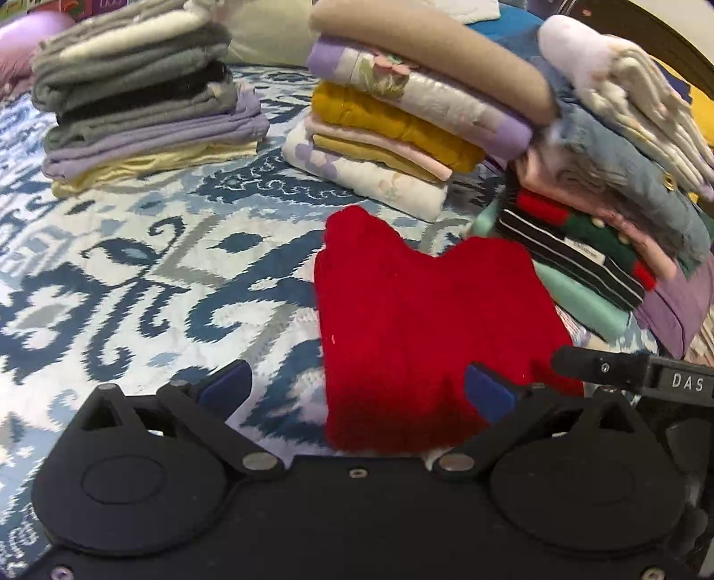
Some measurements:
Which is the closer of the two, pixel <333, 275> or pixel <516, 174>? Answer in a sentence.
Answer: Looking at pixel <333, 275> and pixel <516, 174>, what sits nearer the lens is pixel <333, 275>.
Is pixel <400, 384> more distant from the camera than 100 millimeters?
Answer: Yep
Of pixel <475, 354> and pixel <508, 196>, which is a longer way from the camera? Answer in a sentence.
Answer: In terms of distance to the camera, between pixel <475, 354> and pixel <508, 196> the larger belongs to pixel <508, 196>.
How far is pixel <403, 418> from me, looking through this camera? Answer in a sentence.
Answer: Relative to the camera, pixel <403, 418> sits at a depth of 160 millimeters.
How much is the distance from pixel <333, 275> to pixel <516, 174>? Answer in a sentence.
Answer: As the crow flies, pixel <333, 275> to pixel <516, 174> is 221 millimeters.
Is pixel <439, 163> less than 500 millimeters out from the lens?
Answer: Yep
